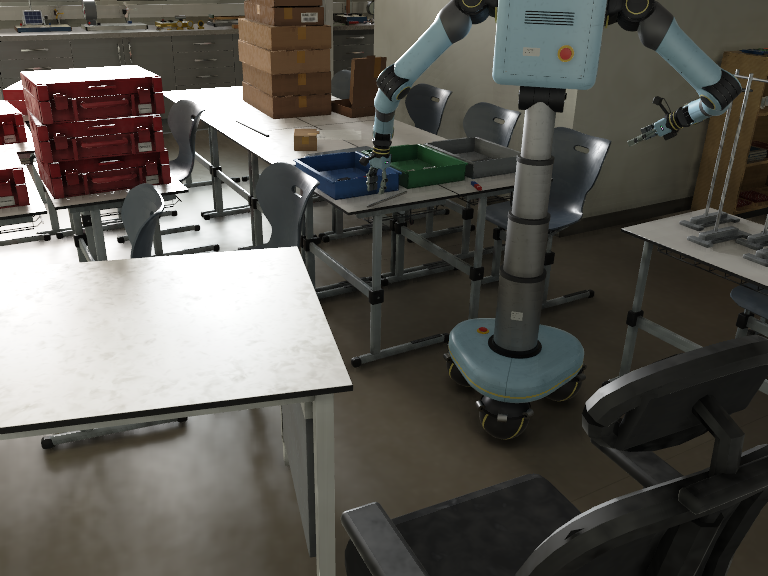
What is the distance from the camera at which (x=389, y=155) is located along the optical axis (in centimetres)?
267.5

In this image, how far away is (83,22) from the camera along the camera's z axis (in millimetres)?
6492

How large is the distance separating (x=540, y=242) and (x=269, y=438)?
3.826 feet

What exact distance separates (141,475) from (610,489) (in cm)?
153.2

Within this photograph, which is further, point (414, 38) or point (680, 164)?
point (414, 38)

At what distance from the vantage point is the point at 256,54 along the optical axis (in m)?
4.19

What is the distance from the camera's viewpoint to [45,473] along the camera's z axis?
236.1cm

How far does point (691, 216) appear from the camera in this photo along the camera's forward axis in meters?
2.73

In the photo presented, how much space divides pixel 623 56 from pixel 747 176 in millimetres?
1670

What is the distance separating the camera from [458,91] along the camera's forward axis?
16.556 ft

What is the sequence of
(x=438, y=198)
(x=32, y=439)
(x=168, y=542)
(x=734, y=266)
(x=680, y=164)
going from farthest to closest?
(x=680, y=164) → (x=438, y=198) → (x=32, y=439) → (x=734, y=266) → (x=168, y=542)

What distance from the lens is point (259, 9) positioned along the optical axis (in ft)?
13.62

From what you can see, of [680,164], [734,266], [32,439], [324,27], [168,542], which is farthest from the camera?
[680,164]

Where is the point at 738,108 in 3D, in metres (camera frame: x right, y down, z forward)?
(2.231, -1.130, 4.538)

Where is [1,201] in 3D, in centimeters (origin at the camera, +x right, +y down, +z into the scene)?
(-139.5, -31.5, 262.9)

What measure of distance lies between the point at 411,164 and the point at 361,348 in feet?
2.86

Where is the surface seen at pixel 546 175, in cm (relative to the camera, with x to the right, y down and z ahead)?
(53.0, -36.7, 235.1)

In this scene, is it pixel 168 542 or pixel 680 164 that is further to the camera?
pixel 680 164

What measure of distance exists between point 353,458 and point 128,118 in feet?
5.05

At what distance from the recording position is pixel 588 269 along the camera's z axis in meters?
4.00

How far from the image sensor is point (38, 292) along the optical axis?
1850 millimetres

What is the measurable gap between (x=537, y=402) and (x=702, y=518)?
1939 mm

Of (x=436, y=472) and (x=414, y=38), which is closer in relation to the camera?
(x=436, y=472)
